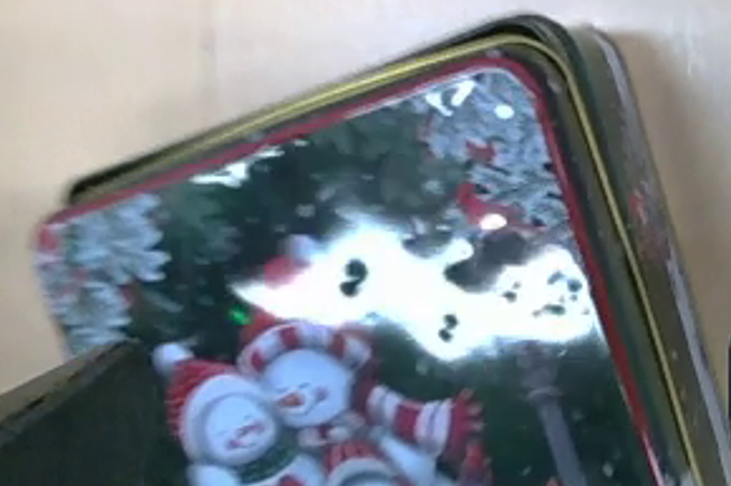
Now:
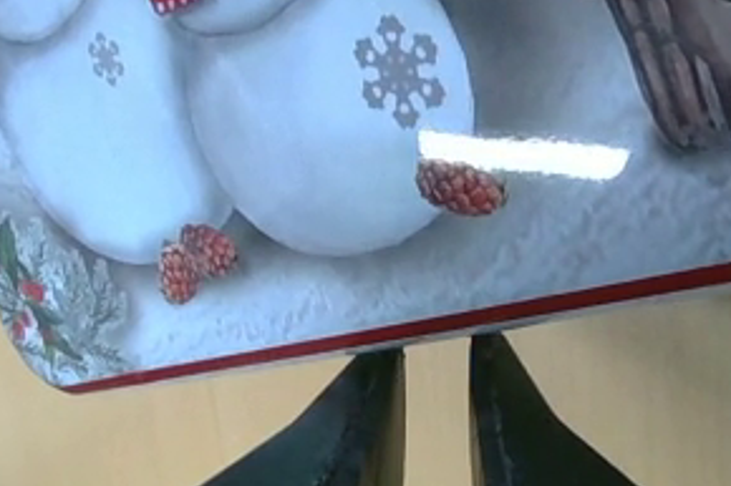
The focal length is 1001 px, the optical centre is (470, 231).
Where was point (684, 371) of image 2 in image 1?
out of view
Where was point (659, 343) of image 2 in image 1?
out of view
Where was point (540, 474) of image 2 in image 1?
on the gripper
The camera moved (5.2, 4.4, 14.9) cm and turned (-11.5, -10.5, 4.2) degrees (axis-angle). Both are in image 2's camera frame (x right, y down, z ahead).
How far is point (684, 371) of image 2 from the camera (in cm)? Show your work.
Same point in image 1: out of view, so can't triangulate
Estimated depth ≈ 17.3 cm
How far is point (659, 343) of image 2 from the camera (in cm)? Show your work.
Same point in image 1: out of view, so can't triangulate
Estimated depth ≈ 17.4 cm
